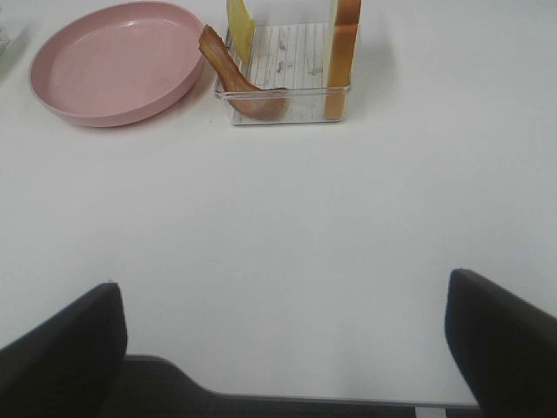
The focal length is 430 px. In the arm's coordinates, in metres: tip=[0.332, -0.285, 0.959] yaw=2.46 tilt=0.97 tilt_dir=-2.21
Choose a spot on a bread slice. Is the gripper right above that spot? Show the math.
Bread slice: at (343, 17)
Spot straight below the gripper: below the image
Error right in the image ~ 0.051 m
Error up in the image ~ 0.276 m
Image right, in the arm's axes = (cos(yaw), sin(yaw)) = (cos(2.46), sin(2.46)) = (-0.777, 0.630)
Image up, in the arm's axes = (-sin(yaw), cos(yaw)) = (-0.630, -0.777)
Move = error right * image right + error up * image up = 0.051 * (-0.777, 0.630) + 0.276 * (-0.630, -0.777) = (-0.214, -0.182) m
New position = tip + move = (0.332, -0.285) + (-0.214, -0.182) = (0.118, -0.467) m
Distance to move = sqrt((-0.214)**2 + (-0.182)**2) = 0.281 m
Lined up (within 0.02 m)? 0.281 >= 0.02, so no
